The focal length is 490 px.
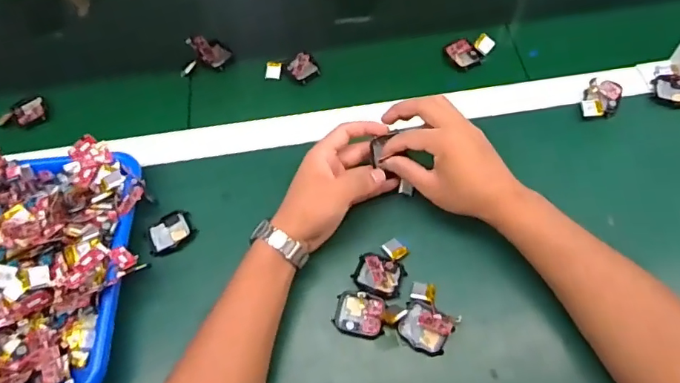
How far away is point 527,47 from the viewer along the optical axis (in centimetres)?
112.3

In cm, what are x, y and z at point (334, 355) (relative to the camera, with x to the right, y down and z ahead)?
(-0.4, 14.6, 45.2)

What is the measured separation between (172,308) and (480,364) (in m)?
0.319

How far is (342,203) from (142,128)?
379 millimetres

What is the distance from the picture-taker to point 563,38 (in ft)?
3.614

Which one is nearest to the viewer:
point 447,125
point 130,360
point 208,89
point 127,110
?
point 447,125

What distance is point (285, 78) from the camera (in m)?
0.600

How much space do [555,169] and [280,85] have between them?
34.5cm

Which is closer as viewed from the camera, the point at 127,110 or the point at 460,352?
the point at 460,352

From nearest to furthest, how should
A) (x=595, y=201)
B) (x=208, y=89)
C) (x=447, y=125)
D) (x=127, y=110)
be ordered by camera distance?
(x=447, y=125)
(x=595, y=201)
(x=208, y=89)
(x=127, y=110)

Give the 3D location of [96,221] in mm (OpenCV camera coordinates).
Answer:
(-235, 28, 497)

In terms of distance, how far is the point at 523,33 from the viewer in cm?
110.9

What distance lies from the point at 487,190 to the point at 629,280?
130 millimetres

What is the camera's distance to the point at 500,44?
0.580 metres

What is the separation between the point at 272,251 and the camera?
1.437ft

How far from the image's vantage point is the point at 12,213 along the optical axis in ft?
1.553

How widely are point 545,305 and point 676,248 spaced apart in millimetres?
177

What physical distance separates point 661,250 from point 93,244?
1.883 feet

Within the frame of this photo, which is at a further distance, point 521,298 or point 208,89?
point 208,89

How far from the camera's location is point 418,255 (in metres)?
0.485

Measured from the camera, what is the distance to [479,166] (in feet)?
1.394

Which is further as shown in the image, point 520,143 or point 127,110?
point 127,110

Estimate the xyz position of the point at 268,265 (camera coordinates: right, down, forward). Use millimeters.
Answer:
(-61, 63, 436)
